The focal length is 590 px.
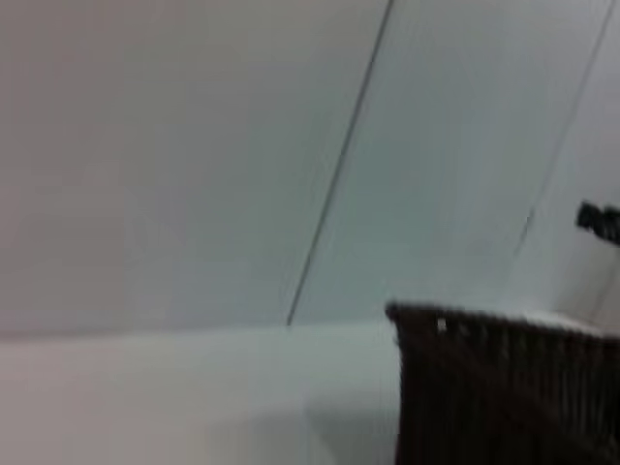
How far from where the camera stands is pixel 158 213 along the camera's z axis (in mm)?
473

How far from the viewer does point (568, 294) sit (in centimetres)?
89.1

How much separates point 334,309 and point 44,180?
326mm

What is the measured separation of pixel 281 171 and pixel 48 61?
207mm

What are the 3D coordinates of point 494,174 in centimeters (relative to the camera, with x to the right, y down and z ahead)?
(22.3, -7.0, 69.3)

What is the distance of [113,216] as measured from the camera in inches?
17.82

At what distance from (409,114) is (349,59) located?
97 millimetres

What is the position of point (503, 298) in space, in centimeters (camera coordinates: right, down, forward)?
(26.8, 8.6, 79.8)

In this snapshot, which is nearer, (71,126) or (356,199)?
(71,126)

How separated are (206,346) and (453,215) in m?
0.32

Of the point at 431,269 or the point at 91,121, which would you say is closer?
the point at 91,121

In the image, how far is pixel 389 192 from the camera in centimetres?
60.9

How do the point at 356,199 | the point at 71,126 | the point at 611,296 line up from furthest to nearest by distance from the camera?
the point at 611,296 → the point at 356,199 → the point at 71,126

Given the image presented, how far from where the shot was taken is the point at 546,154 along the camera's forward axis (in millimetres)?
732

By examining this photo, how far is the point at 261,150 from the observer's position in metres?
0.51

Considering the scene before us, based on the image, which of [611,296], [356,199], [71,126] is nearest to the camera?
[71,126]

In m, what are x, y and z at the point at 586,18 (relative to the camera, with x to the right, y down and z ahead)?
(0.322, -0.246, 0.678)

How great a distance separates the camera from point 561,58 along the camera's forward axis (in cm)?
67.9

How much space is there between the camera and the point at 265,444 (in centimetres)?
42.6

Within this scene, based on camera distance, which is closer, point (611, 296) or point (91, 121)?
point (91, 121)

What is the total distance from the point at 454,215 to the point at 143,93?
391 millimetres

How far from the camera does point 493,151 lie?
2.218ft

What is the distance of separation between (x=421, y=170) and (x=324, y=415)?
10.91 inches
